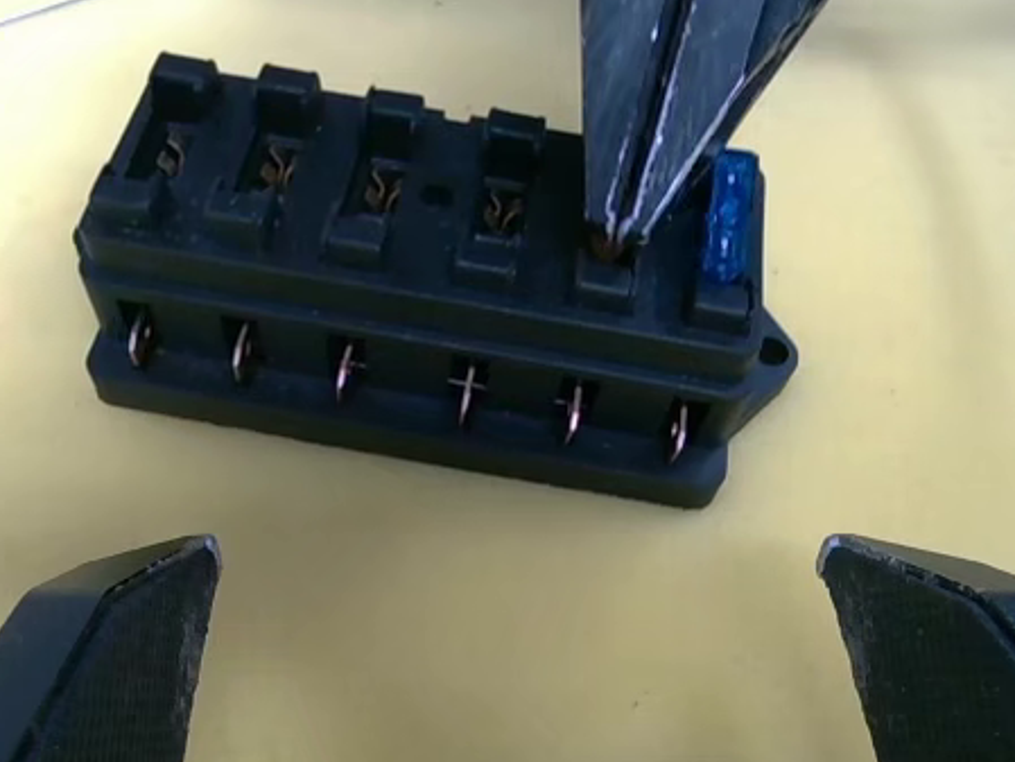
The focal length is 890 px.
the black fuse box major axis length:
101 mm.
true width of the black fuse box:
48 mm.
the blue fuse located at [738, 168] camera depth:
113 mm.
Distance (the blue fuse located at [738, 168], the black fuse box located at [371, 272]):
49 mm.
